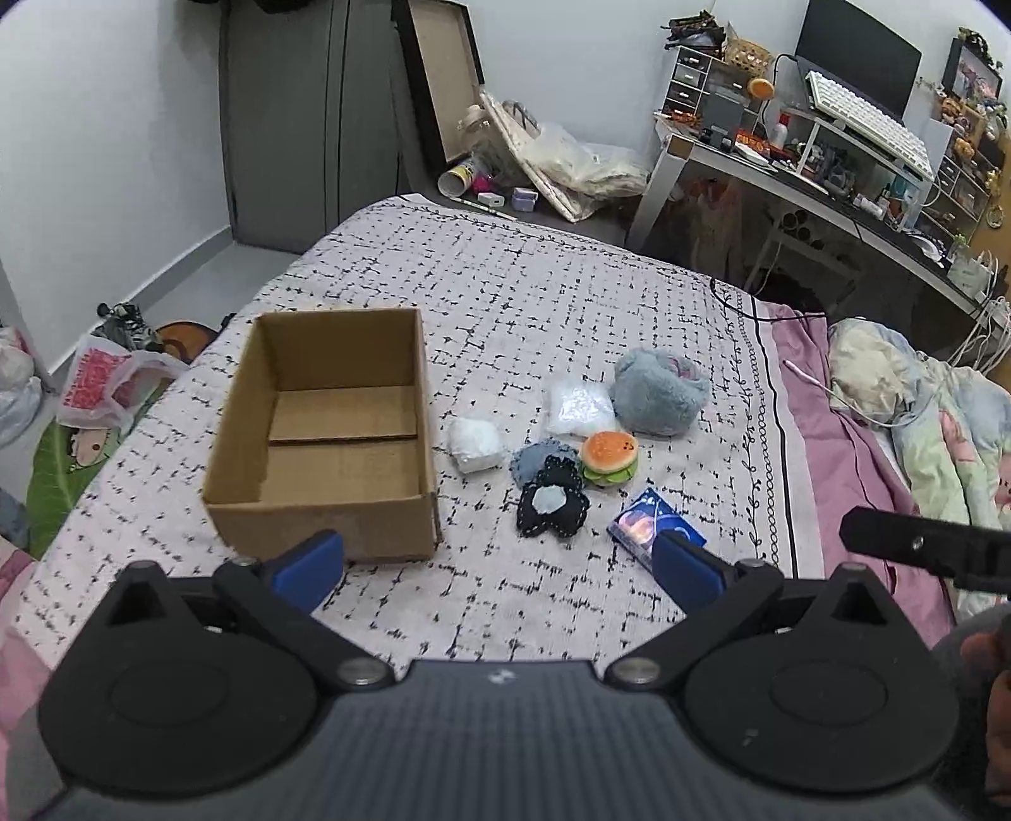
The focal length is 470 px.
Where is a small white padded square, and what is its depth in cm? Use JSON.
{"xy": [476, 443], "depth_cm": 39.1}
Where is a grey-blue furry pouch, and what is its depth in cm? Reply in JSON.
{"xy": [659, 392], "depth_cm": 40.9}
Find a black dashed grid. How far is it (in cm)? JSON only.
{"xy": [569, 304], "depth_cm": 60.7}
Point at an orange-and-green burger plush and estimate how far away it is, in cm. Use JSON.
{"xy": [608, 456], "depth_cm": 37.8}
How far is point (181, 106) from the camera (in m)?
0.95
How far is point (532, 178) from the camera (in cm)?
84.4
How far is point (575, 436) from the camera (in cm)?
44.5
